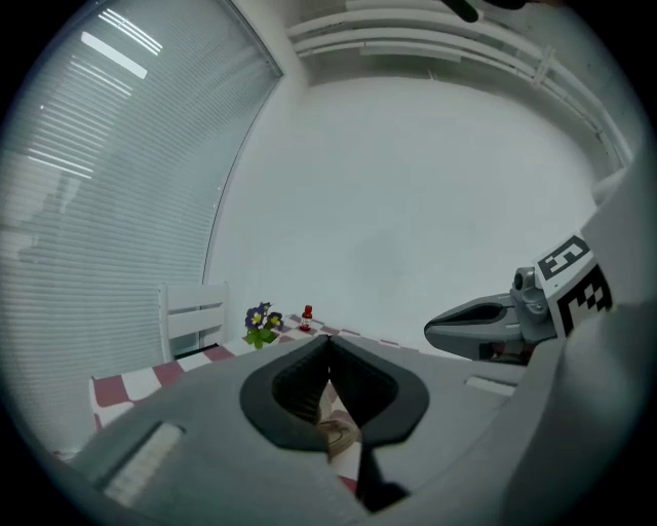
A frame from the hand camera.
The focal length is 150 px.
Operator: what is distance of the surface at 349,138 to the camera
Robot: Roughly 76.1 cm.
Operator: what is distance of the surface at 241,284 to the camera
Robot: Roughly 86.5 cm.
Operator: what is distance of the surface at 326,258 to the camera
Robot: Roughly 74.5 cm.
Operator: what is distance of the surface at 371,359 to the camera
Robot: Roughly 7.4 cm.
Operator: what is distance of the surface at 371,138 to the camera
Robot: Roughly 72.2 cm.
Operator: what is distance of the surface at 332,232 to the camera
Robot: Roughly 74.7 cm.
